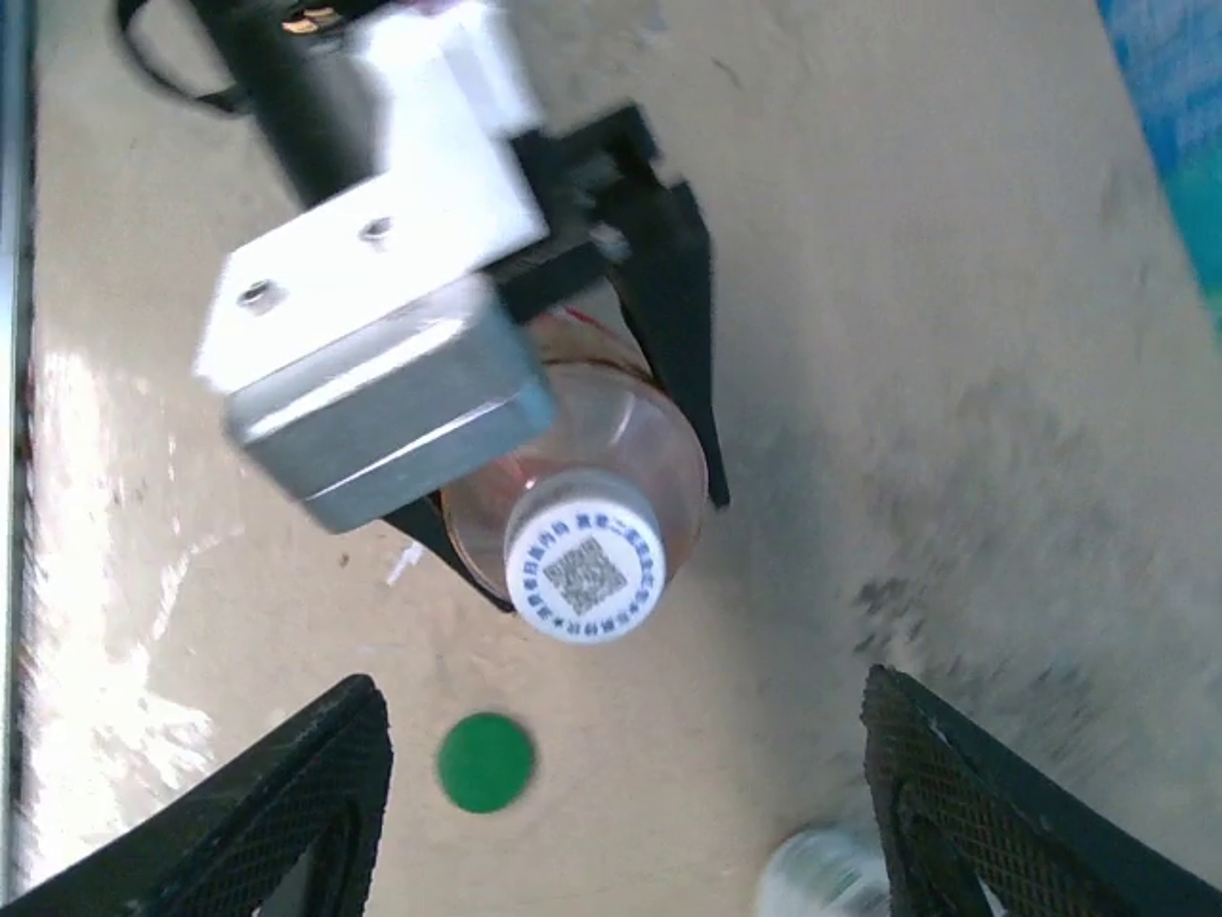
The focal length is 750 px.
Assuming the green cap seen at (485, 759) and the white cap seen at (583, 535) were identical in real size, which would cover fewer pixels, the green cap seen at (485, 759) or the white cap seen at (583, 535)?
the green cap
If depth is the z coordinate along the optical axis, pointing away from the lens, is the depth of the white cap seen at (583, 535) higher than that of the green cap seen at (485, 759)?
no
